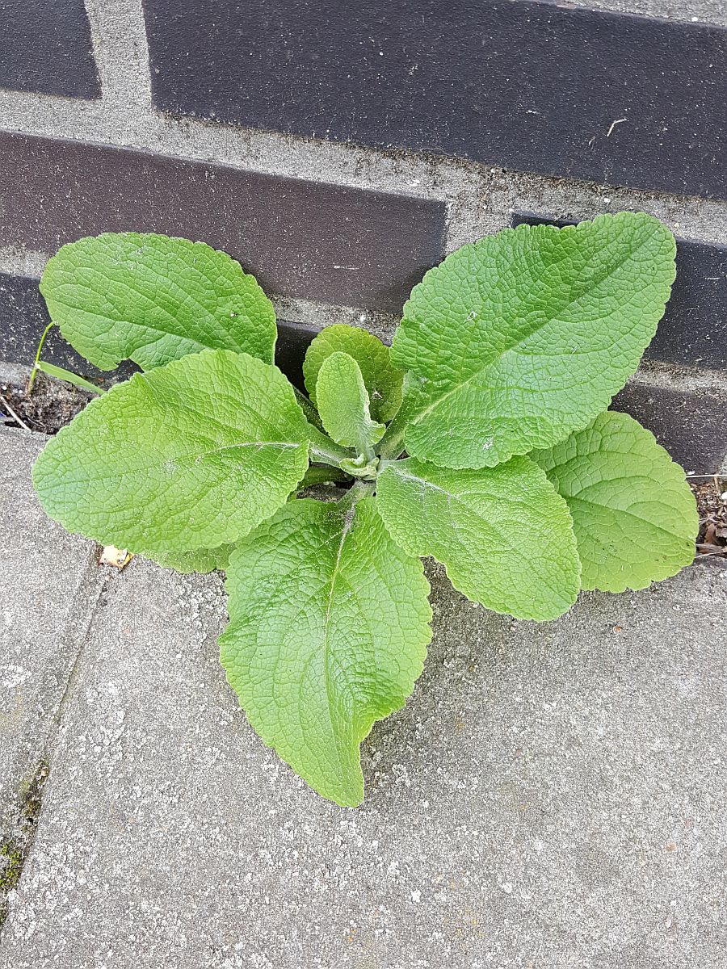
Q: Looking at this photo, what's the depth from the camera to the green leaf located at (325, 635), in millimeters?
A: Roughly 416 mm.
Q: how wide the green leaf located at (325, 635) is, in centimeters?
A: Roughly 7.9 cm.
